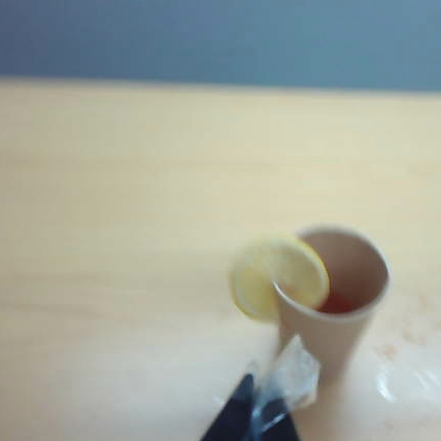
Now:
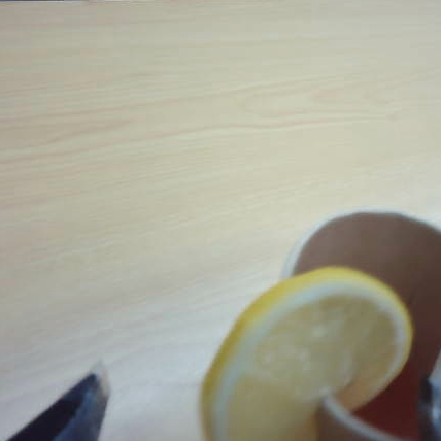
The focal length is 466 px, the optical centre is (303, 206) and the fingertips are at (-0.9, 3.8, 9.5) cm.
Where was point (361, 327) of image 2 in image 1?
[297, 263]
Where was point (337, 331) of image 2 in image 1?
[285, 260]
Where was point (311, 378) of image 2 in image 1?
[270, 274]
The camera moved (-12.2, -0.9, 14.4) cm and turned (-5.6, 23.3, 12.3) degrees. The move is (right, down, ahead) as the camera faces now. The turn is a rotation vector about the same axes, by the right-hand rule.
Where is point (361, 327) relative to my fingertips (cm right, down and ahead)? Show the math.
Match in image 1: (297, 263)
Lens distortion: small
Corrected for the turn = (297, 263) rotated by (5.6, -23.3, -12.3) degrees = (106, 242)
Disparity in x = 106 − 361 = -255 px
Pixels from centre = 106 − 303 = -197 px
Depth = (focal length × move right − pixels from centre × move ahead) ÷ disparity = (466 × (-12.2) − (-197) × 14.4) ÷ (-255) = (-5685.2 − (-2836.8)) ÷ (-255) = -2848.4 ÷ (-255) = 11.2 cm
Right of the camera = (x − centre x) × depth ÷ focal length = (361 − 303) × 11.2 ÷ 466 = 1.4 cm
Down from the camera = (y − centre y) × depth ÷ focal length = (327 − 206) × 11.2 ÷ 466 = 2.9 cm
From the fingertips = (right, down, depth) − fingertips = (1.4, 2.9, 11.2) − (-0.9, 3.8, 9.5) = (2.3, -0.9, 1.7) cm
Would closing now pinch that exact spot? no
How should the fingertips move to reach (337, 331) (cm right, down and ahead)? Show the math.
Match in image 1: (285, 260)
Lens distortion: small
Corrected for the turn = (285, 260) rotated by (5.6, -23.3, -12.3) degrees = (92, 242)
Disparity in x = 92 − 337 = -245 px
Pixels from centre = 92 − 303 = -211 px
Depth = (focal length × move right − pixels from centre × move ahead) ÷ disparity = (466 × (-12.2) − (-211) × 14.4) ÷ (-245) = (-5685.2 − (-3038.4)) ÷ (-245) = -2646.8 ÷ (-245) = 10.8 cm
Right of the camera = (x − centre x) × depth ÷ focal length = (337 − 303) × 10.8 ÷ 466 = 0.8 cm
Down from the camera = (y − centre y) × depth ÷ focal length = (331 − 206) × 10.8 ÷ 466 = 2.9 cm
From the fingertips = (right, down, depth) − fingertips = (0.8, 2.9, 10.8) − (-0.9, 3.8, 9.5) = (1.7, -0.9, 1.3) cm
Would closing now pinch that exact spot? no
